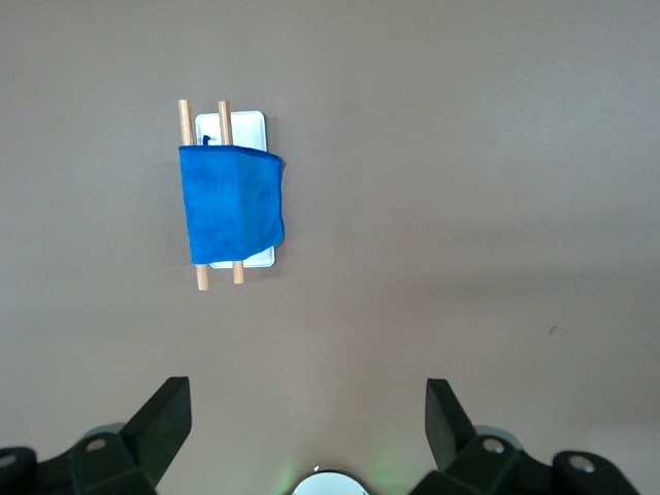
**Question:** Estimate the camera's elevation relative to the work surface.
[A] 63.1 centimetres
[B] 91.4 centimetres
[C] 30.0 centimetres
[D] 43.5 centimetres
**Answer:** [A] 63.1 centimetres

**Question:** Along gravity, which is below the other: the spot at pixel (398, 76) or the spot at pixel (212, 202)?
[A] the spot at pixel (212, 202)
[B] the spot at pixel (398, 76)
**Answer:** [B] the spot at pixel (398, 76)

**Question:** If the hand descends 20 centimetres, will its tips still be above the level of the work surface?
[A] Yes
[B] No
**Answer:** [A] Yes

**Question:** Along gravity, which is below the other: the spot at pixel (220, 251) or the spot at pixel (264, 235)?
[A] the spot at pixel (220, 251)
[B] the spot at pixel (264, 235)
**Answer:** [B] the spot at pixel (264, 235)

